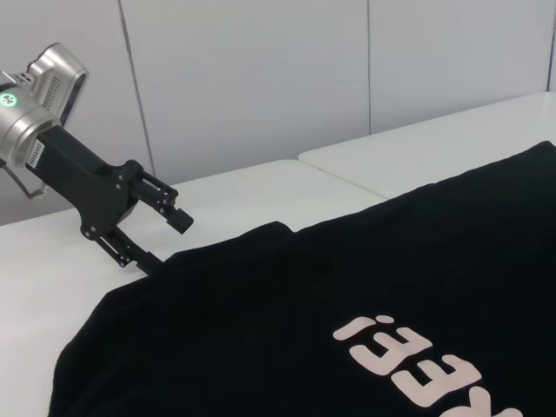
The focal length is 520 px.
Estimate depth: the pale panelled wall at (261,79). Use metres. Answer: 0.855 m
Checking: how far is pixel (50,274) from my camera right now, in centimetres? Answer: 54.1 cm
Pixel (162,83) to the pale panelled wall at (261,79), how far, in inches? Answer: 6.2 in
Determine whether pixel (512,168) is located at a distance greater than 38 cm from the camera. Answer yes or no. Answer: Yes
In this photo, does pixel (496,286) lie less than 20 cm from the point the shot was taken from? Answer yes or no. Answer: No
